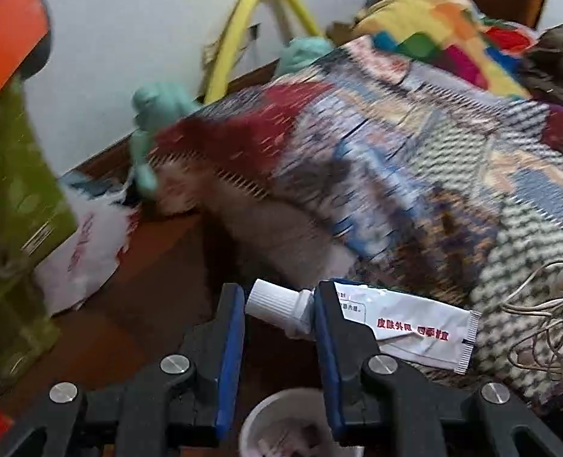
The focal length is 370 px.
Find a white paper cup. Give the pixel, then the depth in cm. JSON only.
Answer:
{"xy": [301, 447], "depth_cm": 62.9}

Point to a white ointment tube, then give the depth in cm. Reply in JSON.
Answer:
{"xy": [407, 326], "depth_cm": 13.7}

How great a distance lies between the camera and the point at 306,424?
65.1cm

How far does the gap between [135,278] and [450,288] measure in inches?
28.44

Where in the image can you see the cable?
(553, 320)

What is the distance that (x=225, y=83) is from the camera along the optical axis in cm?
121.2

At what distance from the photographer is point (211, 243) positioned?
738 mm

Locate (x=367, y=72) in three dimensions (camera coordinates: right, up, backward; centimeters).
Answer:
(19.6, 35.1, -77.4)

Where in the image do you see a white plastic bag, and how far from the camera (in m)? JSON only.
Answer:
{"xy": [86, 247], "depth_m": 0.769}

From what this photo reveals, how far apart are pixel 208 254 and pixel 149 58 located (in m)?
0.683

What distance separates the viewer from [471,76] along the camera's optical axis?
765 millimetres

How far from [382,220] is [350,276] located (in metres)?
0.078

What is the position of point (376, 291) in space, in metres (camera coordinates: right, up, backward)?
(0.036, -0.024, -0.137)

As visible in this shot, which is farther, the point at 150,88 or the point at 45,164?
the point at 150,88

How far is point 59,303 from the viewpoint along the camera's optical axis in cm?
75.1

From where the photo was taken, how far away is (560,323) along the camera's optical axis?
0.391 metres

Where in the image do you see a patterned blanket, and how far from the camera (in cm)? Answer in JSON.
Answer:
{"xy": [431, 150], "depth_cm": 54.2}

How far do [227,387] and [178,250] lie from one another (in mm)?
897

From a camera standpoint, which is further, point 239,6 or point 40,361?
point 239,6

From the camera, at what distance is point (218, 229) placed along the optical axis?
0.706 m

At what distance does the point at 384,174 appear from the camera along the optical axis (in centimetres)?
43.3

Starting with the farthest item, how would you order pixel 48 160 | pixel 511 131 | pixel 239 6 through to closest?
pixel 239 6
pixel 48 160
pixel 511 131
